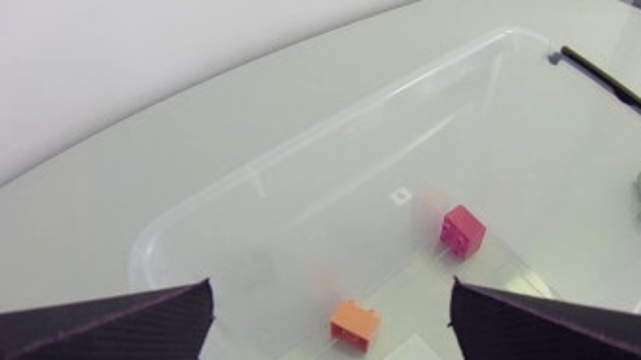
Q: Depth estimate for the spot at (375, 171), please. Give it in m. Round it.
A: Around 0.24 m.
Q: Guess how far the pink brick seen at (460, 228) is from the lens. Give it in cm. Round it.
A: Estimated at 34 cm.
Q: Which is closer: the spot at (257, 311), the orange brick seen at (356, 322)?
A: Going with the spot at (257, 311).
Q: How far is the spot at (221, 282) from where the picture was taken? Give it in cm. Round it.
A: Its depth is about 21 cm.
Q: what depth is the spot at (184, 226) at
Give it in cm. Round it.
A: It's 18 cm away.
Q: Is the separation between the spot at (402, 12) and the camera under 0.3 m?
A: nope
